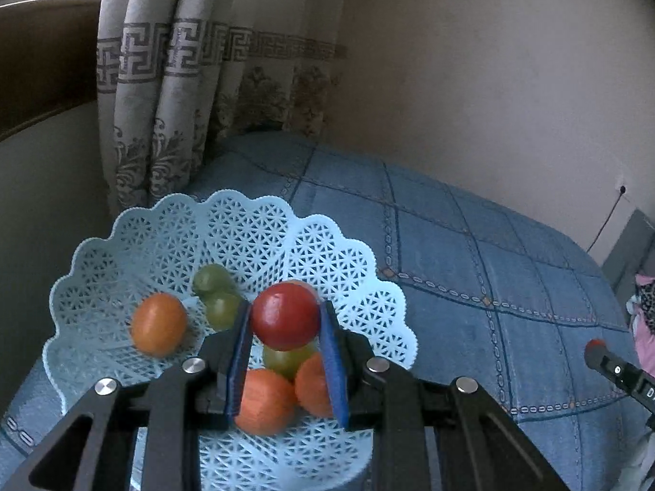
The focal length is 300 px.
toward the pale blue lattice basket located at <155, 250>, the camera-relative depth direction for the red tomato located at <285, 317>: farther
Left/right direction to push the blue cloth located at <506, 302> to the red tomato located at <285, 317>: left.
The horizontal direction the red tomato located at <285, 317> must move in the image to reach the pale blue lattice basket located at <155, 250> is left.
To reach the red tomato located at <285, 317>, the orange fruit located at <157, 328> would have to move horizontally in the image, toward the right.
Along the camera's depth axis, the blue cloth located at <506, 302> relative to the red tomato located at <285, 317> is farther.
